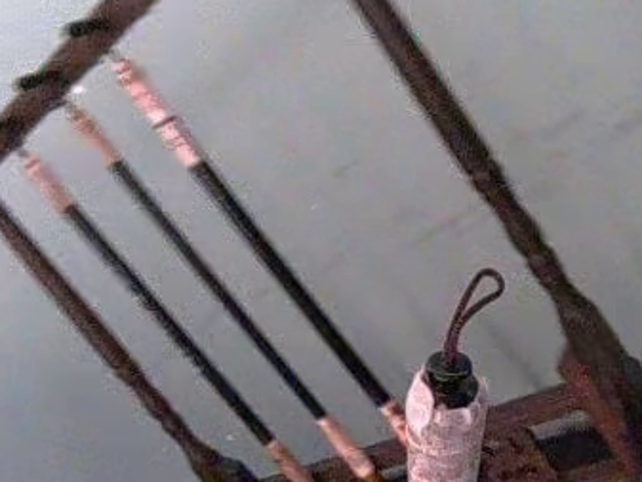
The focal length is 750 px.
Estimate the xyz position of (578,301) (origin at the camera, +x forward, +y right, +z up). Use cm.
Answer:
(28.6, 10.1, -2.4)

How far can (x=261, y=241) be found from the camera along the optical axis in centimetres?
32.8

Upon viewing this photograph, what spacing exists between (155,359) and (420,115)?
0.34 metres

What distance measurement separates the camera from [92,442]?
2.509 ft

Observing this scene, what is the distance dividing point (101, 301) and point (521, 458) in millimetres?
400

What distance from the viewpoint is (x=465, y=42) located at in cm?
37.3

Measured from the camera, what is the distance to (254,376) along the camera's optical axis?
0.59 meters

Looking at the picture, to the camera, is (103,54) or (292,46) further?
(292,46)

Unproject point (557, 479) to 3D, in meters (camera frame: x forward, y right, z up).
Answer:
(0.333, 0.109, -0.110)

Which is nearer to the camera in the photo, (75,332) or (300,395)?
(300,395)

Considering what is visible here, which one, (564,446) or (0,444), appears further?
(0,444)

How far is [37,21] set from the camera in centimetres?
50.0

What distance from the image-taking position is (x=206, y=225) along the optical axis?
527 millimetres

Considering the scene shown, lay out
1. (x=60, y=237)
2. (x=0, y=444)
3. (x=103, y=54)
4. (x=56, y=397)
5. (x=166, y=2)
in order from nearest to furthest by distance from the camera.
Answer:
(x=103, y=54), (x=166, y=2), (x=60, y=237), (x=56, y=397), (x=0, y=444)

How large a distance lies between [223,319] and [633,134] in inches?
12.91

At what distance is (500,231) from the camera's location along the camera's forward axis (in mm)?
422

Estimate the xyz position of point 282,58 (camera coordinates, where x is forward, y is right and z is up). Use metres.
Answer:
(0.429, -0.020, 0.102)

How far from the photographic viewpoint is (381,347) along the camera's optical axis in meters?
0.51

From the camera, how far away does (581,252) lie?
40.3cm

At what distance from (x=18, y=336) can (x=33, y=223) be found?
151mm

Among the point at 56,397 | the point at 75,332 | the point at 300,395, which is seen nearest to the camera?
the point at 300,395

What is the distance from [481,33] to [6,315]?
0.52m

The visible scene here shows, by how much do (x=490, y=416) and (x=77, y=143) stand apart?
0.35 m
